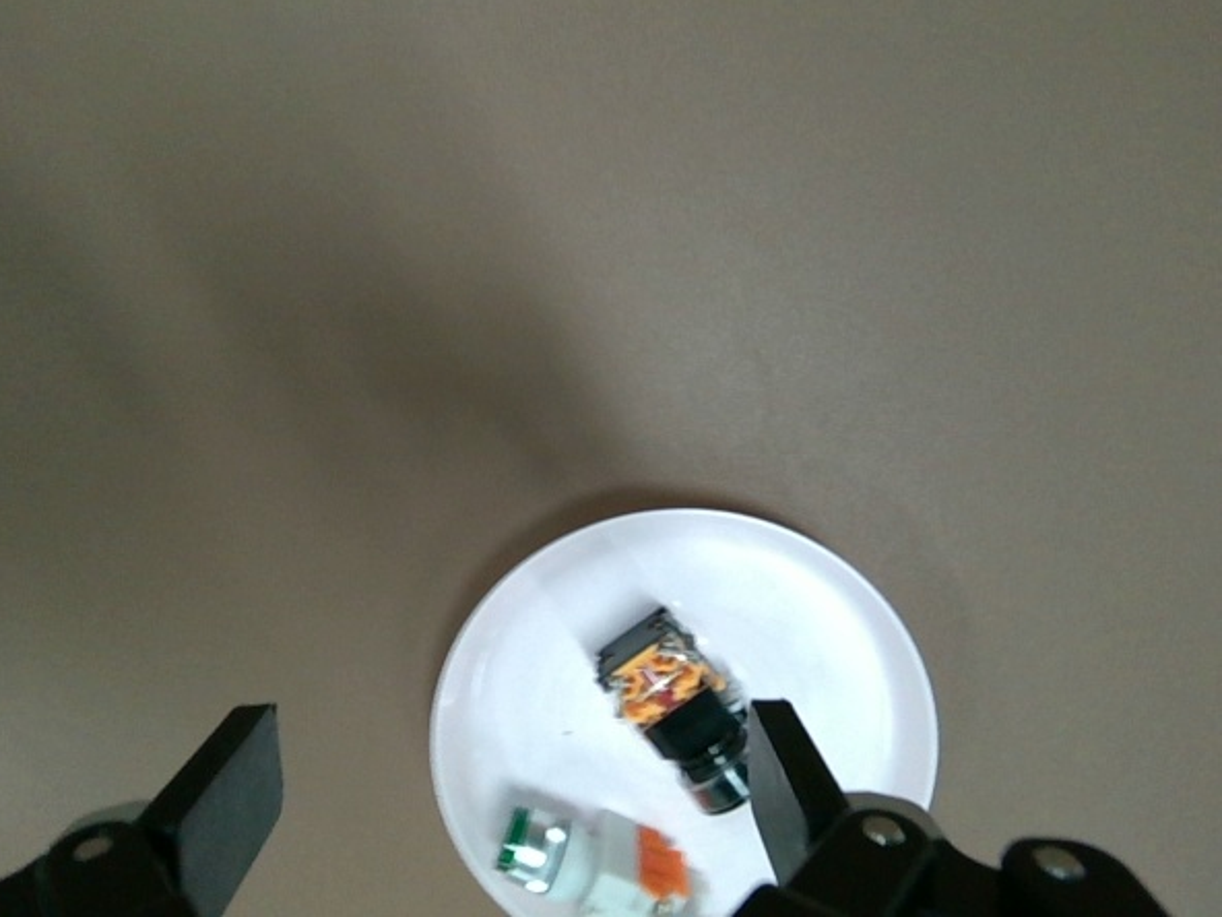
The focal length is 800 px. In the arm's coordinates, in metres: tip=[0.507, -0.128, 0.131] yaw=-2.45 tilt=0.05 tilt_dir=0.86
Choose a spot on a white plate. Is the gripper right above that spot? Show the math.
White plate: at (793, 622)
Going straight down, the gripper lands at: (551, 545)
Error right in the image ~ 0.090 m
Error up in the image ~ -0.031 m
Image right, in the arm's axes = (cos(yaw), sin(yaw)) = (cos(-2.45), sin(-2.45)) = (-0.770, -0.638)
Image up, in the arm's axes = (-sin(yaw), cos(yaw)) = (0.638, -0.770)
Move = error right * image right + error up * image up = 0.090 * (-0.770, -0.638) + (-0.031) * (0.638, -0.770) = (-0.089, -0.034) m
Goal = tip + move = (0.507, -0.128) + (-0.089, -0.034) = (0.418, -0.162) m
Length of the move = sqrt((-0.089)**2 + (-0.034)**2) = 0.095 m
Lined up (within 0.02 m)? 0.095 >= 0.02, so no
